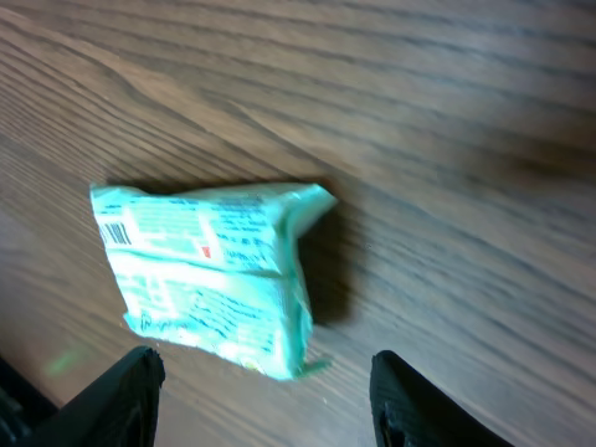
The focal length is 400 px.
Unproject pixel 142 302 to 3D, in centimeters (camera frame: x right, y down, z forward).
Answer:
(-7.0, 3.5, 17.7)

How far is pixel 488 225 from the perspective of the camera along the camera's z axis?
0.120 m

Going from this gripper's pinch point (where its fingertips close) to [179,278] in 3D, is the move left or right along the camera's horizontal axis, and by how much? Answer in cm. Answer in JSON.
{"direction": "left", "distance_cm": 4.1}

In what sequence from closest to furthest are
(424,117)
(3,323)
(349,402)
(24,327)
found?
(424,117), (349,402), (24,327), (3,323)

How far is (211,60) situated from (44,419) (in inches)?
16.10

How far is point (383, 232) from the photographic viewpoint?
13.7cm

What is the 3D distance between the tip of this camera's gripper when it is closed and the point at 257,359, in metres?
0.058

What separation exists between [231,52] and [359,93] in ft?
0.156

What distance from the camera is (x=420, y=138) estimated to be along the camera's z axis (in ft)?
0.390

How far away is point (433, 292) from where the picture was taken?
137 millimetres

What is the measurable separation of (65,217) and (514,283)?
23.3 cm

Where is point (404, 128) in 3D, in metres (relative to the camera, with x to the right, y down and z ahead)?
(0.031, -0.028, 0.120)

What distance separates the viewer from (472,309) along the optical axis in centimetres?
13.3

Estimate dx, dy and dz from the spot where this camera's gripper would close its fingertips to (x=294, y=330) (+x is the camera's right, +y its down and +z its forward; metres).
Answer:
(0.005, 0.003, 0.045)

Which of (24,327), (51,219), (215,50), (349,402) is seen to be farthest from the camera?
(24,327)

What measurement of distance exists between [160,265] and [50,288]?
179 millimetres

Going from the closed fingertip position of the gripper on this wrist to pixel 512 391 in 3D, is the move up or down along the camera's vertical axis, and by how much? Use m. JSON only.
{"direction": "down", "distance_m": 0.022}

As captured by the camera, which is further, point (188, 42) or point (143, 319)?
point (143, 319)

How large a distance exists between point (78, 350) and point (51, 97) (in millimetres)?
203

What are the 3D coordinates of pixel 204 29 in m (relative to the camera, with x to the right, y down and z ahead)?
(-0.033, -0.067, 0.137)

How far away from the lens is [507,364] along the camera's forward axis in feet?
0.444

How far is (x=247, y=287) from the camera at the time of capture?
13.9 centimetres

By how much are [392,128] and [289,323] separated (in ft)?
0.236

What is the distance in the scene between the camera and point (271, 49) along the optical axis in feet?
0.423

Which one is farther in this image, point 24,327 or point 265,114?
point 24,327

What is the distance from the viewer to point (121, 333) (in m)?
0.257

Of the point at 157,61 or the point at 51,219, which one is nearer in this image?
the point at 157,61
